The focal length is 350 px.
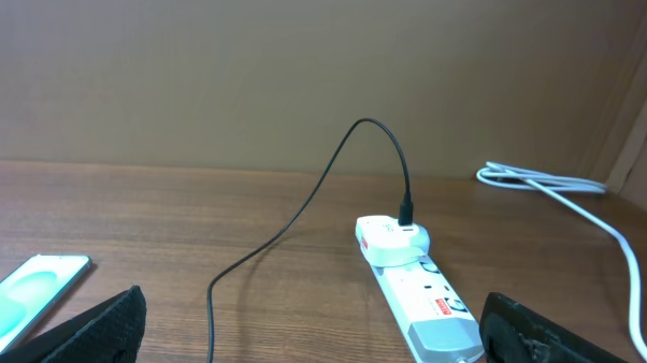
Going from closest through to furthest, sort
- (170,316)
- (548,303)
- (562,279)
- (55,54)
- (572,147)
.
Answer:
(170,316) → (548,303) → (562,279) → (55,54) → (572,147)

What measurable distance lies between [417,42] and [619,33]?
0.313m

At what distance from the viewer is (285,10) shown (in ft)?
1.744

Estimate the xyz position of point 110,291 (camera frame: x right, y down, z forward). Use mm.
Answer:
(-217, 112, 346)

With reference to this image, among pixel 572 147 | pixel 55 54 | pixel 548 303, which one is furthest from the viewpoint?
pixel 572 147

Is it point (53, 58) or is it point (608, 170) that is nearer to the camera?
point (53, 58)

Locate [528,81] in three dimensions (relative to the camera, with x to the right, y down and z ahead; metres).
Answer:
(0.339, -0.167, 0.584)

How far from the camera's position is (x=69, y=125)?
1.987 feet

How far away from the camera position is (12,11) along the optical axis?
52.5cm

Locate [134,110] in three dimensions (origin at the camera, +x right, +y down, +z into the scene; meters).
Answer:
(-0.329, -0.125, 0.596)

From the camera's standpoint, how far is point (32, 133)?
611 mm

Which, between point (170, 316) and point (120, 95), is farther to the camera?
point (120, 95)

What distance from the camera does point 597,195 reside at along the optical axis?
0.617 m

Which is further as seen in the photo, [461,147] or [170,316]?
[461,147]

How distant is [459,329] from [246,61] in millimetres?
481

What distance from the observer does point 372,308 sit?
35.0cm

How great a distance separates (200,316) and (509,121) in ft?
1.888

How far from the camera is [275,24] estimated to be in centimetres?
54.0

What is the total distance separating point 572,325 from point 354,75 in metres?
0.436

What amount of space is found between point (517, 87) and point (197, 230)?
555 mm

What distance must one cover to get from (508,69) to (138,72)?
0.612 m

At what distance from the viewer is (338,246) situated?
17.39 inches

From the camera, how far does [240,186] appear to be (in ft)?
1.895
